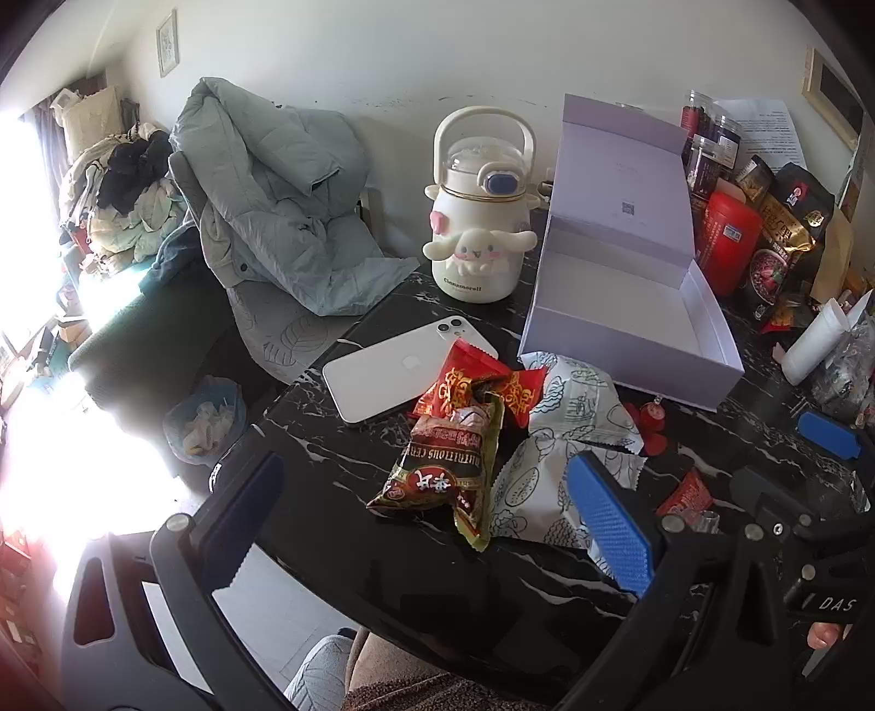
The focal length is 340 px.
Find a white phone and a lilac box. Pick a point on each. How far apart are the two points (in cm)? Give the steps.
White phone: at (369, 381), depth ≈ 27.6 cm
Lilac box: at (624, 299), depth ≈ 36.5 cm
Gap in the image plane ≈ 30.7 cm
Depth gap = 36.5 − 27.6 = 8.9 cm
Straight-line distance = √(gap in the image plane² + depth gap²) = √(30.7² + 8.9²) = 32.0 cm
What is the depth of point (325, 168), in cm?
68.1
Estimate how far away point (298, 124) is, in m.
0.684
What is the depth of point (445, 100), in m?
0.637
